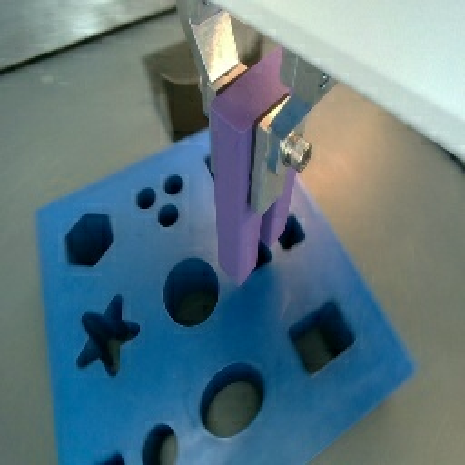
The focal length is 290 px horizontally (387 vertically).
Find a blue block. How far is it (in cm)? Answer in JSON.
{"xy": [128, 258], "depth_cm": 23.2}
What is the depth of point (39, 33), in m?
0.425
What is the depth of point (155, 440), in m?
0.190
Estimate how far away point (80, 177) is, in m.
0.334
